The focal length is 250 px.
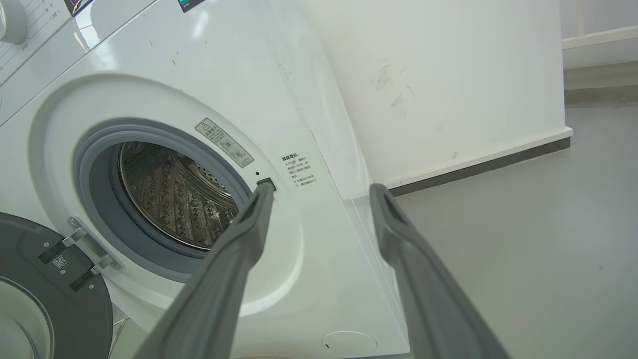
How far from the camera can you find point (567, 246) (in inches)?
22.57

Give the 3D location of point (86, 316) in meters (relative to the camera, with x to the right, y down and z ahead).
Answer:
(-0.445, 0.270, 0.449)

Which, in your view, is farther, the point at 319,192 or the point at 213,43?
the point at 319,192

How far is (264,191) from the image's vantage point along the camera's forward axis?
4.14 inches

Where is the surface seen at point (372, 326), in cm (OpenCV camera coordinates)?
(10.8, 29.2, 47.3)

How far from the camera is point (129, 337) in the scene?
3.275ft

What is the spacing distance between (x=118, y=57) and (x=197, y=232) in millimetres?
595

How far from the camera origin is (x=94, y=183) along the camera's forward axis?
1.406ft

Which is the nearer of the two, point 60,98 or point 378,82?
point 60,98

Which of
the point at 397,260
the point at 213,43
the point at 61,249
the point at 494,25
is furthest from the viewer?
the point at 494,25

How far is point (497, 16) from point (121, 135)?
3.239ft

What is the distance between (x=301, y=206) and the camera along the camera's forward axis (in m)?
0.351

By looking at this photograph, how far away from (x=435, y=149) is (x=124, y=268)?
995 mm

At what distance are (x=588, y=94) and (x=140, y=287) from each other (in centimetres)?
182.3

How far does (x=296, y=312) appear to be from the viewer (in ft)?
1.564

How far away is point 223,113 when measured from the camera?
0.973 ft

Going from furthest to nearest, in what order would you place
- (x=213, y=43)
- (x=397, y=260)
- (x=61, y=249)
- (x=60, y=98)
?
(x=61, y=249), (x=60, y=98), (x=213, y=43), (x=397, y=260)

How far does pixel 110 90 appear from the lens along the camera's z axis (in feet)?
1.046

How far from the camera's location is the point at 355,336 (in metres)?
0.497

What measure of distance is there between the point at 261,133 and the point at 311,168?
76 mm

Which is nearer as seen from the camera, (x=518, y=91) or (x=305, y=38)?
(x=305, y=38)

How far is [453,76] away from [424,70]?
96 mm

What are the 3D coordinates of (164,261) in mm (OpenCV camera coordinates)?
(-325, 181, 516)
